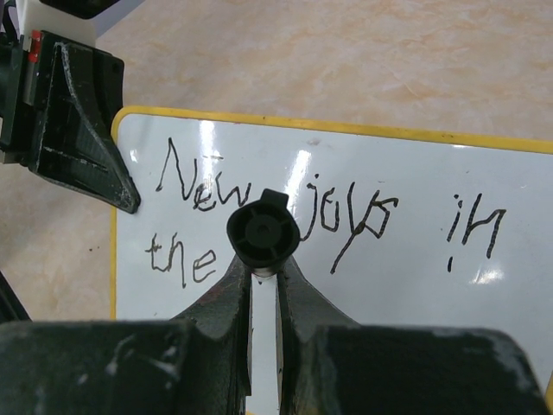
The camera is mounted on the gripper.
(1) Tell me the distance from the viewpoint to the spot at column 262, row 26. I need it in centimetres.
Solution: About 51.7 centimetres from the camera.
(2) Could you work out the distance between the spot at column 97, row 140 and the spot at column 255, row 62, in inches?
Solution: They're about 11.5 inches apart.
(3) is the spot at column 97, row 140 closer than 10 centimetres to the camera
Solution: Nope.
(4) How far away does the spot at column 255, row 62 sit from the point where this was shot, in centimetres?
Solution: Close to 47.7 centimetres.
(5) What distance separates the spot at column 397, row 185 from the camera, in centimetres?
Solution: That's 18.3 centimetres.
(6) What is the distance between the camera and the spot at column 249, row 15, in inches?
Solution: Close to 21.3 inches.
